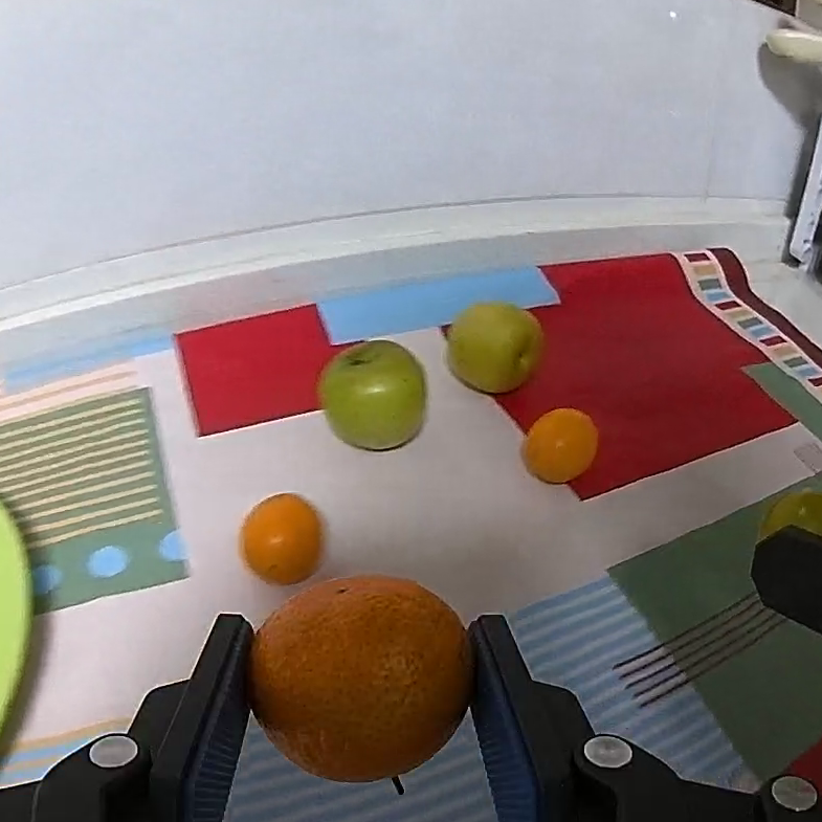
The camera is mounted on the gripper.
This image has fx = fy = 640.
(1) Does a 30 millimeters opening suffice to grasp the green apple at (375, 382) across its width?
Solution: no
(2) How far away from the viewer does the large orange at (363, 665) sit? A rough figure will do.
Solution: 99 millimeters
(3) camera to the green apple at (375, 382) distance pls
A rough figure will do.
Solution: 279 millimeters
(4) Distance, the green apple at (375, 382) to the large orange at (363, 665)? A rough figure will do.
Solution: 193 millimeters
